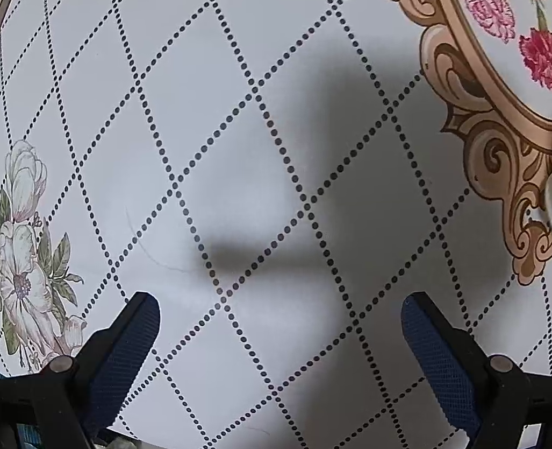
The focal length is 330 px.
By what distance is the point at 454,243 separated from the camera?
7.53 inches

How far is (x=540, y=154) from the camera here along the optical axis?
177 millimetres

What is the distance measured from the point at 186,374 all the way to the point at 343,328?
0.387 feet

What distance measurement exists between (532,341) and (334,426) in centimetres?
17.1

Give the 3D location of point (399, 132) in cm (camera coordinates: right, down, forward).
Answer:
(7.6, -5.6, 18.8)

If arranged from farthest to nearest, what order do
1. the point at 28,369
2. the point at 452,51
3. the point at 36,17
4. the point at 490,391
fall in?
the point at 28,369 > the point at 36,17 > the point at 452,51 > the point at 490,391

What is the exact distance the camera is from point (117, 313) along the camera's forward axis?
0.219 meters

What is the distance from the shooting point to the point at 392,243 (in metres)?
0.195

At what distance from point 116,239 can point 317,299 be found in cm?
14.3

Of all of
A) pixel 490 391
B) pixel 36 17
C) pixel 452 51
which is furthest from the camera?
pixel 36 17

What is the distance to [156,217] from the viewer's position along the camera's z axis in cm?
20.8

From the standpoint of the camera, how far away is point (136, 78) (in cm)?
20.0

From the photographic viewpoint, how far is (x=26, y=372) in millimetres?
242

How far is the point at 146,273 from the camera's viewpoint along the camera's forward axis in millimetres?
213

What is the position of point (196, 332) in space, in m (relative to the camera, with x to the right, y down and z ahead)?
(-0.054, 0.075, 0.214)

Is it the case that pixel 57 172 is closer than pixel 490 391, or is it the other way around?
pixel 490 391

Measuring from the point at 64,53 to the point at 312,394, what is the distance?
0.328 meters

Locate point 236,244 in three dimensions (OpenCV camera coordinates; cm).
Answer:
(-2.4, 1.2, 20.4)

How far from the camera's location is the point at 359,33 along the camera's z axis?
0.183 m

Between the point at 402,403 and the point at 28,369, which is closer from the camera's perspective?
the point at 402,403

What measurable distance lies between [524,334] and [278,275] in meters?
0.199

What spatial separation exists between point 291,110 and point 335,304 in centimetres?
12.4
